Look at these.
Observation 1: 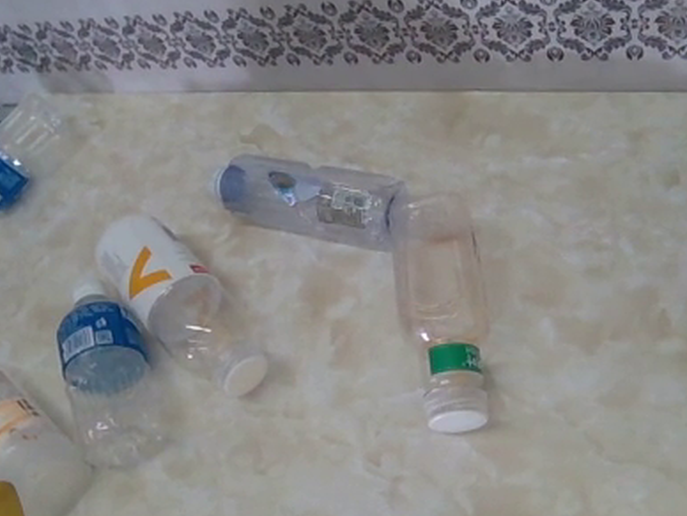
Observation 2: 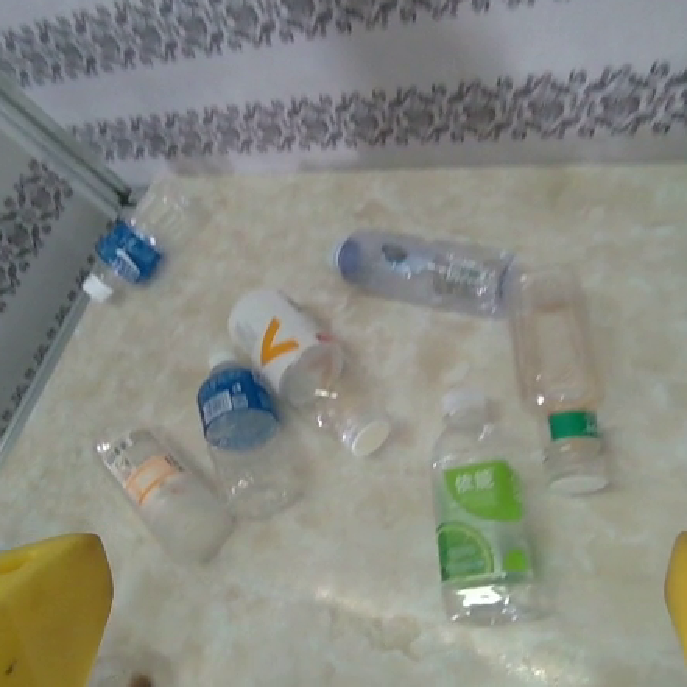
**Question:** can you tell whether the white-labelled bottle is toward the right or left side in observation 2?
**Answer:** Right

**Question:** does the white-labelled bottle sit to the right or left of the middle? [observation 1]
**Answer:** Left

